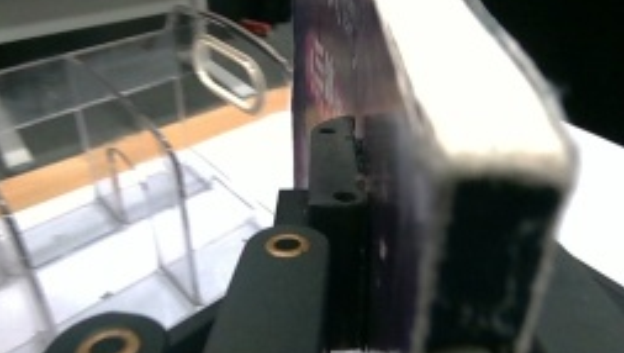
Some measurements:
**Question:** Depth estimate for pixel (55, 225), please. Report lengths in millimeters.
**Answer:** 395mm

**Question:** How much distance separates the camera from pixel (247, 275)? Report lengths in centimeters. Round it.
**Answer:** 7cm

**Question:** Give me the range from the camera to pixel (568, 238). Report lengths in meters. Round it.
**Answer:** 0.41m

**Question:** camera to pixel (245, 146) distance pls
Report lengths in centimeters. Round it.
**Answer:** 49cm

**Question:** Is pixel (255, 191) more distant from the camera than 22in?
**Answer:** no

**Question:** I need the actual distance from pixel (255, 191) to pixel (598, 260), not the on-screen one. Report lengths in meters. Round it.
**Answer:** 0.26m

